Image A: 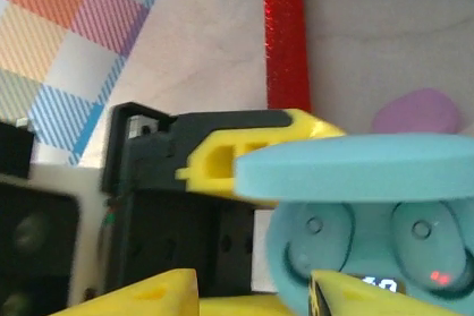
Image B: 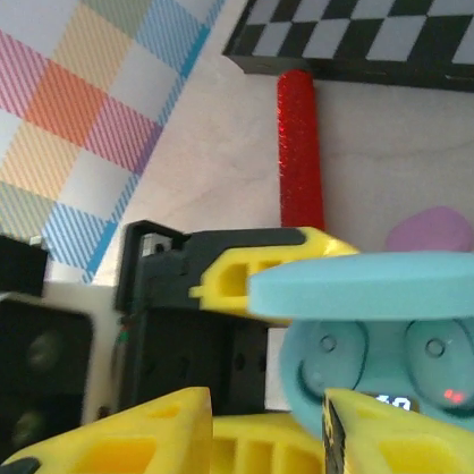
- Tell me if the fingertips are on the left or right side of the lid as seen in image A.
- left
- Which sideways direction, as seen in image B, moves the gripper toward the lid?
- right
